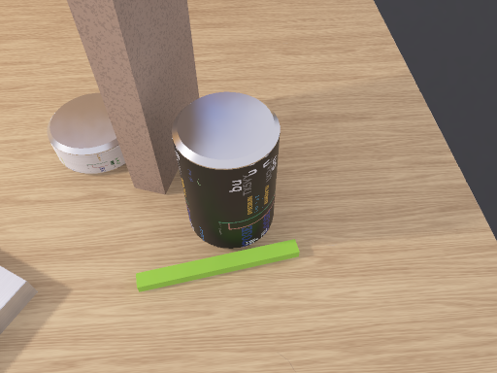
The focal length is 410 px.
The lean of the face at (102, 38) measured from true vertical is 0 deg.
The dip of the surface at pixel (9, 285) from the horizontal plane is 0 deg.
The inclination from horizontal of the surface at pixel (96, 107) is 0 deg.
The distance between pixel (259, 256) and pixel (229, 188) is 0.081m.
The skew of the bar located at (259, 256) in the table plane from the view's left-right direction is 14 deg.
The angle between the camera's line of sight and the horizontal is 52 deg.
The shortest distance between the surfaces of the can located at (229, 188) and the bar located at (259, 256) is 0.005m.
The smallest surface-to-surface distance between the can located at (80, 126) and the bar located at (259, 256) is 0.117m.
